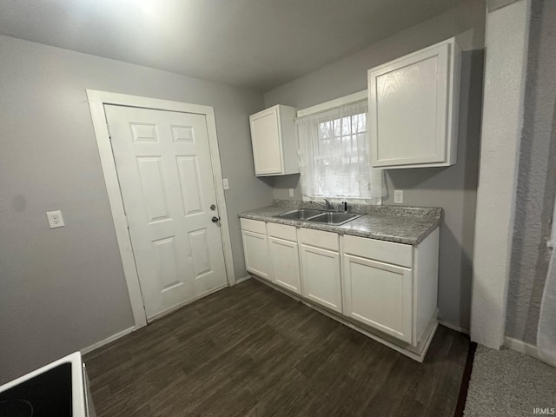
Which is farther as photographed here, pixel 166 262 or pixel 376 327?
pixel 166 262

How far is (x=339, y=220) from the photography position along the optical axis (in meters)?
2.32

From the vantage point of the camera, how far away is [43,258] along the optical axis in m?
1.68

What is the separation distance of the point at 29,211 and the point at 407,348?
2.85 m

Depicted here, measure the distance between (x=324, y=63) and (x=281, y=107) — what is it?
1.91ft

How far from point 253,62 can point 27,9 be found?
1.48m

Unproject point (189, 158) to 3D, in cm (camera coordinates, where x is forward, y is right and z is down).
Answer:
(240, -93, -53)

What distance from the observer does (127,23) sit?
146 cm

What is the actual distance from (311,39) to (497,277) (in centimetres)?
216

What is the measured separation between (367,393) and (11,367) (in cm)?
244

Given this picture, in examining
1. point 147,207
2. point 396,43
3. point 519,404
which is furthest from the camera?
point 147,207

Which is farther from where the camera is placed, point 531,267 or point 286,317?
point 286,317

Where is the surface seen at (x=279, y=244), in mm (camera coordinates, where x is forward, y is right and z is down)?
(2344, 13, 371)

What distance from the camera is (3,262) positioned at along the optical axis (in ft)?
5.08

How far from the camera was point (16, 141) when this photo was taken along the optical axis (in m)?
1.56

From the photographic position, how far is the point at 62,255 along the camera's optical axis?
175 centimetres

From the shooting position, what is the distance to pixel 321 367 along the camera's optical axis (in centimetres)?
158

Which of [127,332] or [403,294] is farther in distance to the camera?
[127,332]

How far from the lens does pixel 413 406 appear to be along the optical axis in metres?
1.28

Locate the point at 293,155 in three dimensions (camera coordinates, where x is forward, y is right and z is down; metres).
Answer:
(2.61, 0.17, -0.60)

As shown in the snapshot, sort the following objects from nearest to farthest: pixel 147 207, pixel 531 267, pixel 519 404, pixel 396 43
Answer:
pixel 519 404, pixel 531 267, pixel 396 43, pixel 147 207

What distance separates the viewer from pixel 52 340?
1.75 meters

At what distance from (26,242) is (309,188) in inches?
94.9
